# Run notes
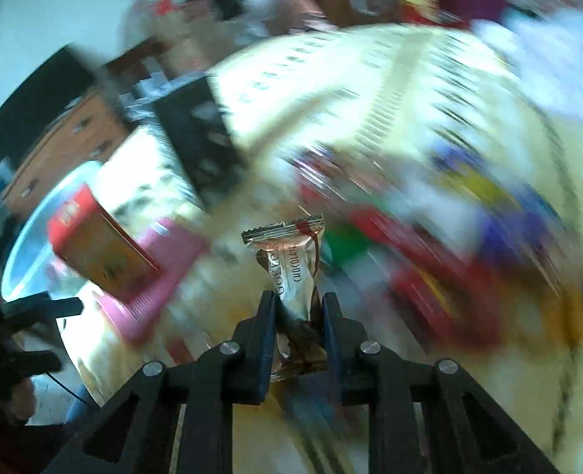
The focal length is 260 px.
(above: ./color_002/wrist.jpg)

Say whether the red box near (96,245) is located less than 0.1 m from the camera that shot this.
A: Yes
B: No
B
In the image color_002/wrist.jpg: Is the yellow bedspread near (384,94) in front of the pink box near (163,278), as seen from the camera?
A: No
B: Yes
A
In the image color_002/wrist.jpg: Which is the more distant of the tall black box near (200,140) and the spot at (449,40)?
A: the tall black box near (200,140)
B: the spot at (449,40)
B
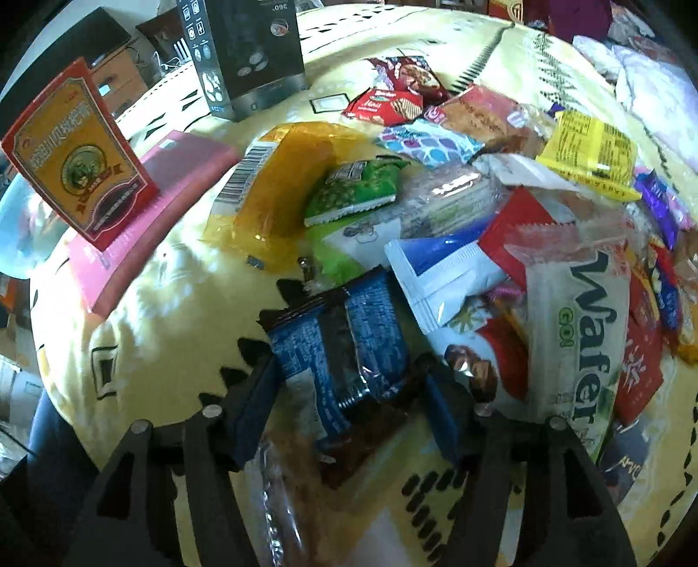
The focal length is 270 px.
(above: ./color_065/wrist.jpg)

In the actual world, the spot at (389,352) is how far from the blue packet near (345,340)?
0.016 m
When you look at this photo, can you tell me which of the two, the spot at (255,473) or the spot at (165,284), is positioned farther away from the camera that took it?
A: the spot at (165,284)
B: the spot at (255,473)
A
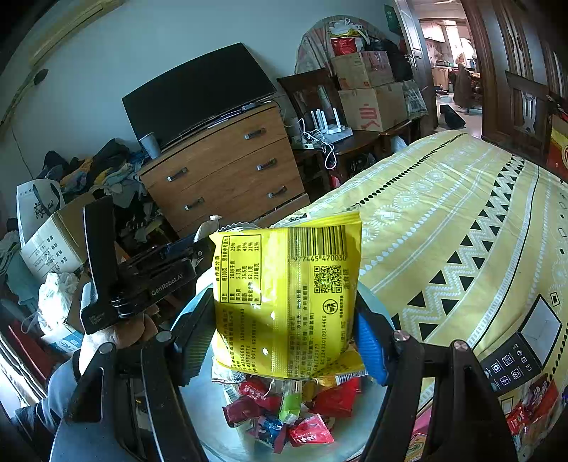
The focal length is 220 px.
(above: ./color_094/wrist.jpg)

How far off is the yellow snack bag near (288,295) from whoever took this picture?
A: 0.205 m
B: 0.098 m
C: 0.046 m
B
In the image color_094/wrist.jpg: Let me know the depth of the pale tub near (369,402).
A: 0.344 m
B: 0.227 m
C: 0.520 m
B
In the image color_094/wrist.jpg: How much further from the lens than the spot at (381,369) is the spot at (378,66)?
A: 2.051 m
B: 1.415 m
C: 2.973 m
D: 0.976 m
D
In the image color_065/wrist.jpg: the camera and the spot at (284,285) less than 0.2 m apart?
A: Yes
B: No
A
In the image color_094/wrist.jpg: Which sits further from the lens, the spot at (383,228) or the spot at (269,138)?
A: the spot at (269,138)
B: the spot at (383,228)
A
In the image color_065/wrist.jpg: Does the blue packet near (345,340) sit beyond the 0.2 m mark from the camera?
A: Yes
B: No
B
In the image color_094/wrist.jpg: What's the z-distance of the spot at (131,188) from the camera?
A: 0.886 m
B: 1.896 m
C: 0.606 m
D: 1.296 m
A
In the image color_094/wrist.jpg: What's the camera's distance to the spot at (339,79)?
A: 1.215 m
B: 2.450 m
A
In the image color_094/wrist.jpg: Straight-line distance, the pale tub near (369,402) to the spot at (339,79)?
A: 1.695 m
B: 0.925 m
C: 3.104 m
A
